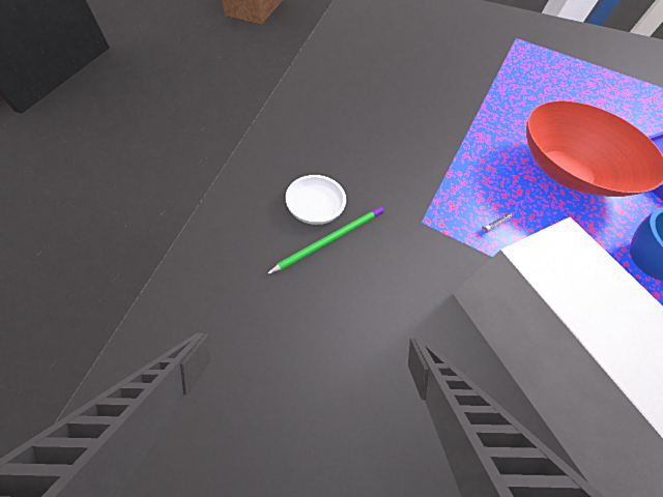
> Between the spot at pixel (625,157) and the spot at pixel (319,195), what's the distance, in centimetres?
41.5 cm
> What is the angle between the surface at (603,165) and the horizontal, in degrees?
35°
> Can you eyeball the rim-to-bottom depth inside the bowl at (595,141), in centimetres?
4.7 cm
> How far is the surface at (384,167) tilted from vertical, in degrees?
90°
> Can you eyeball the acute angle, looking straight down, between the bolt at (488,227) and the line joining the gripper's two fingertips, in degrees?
33°
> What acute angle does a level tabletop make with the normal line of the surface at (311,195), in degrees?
90°
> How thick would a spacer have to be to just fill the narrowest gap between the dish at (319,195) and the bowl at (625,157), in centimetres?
24.1 cm
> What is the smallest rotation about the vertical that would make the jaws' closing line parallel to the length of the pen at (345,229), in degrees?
37°
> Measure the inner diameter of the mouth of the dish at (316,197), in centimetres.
6.2 cm
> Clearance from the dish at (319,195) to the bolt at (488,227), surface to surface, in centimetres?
16.1 cm
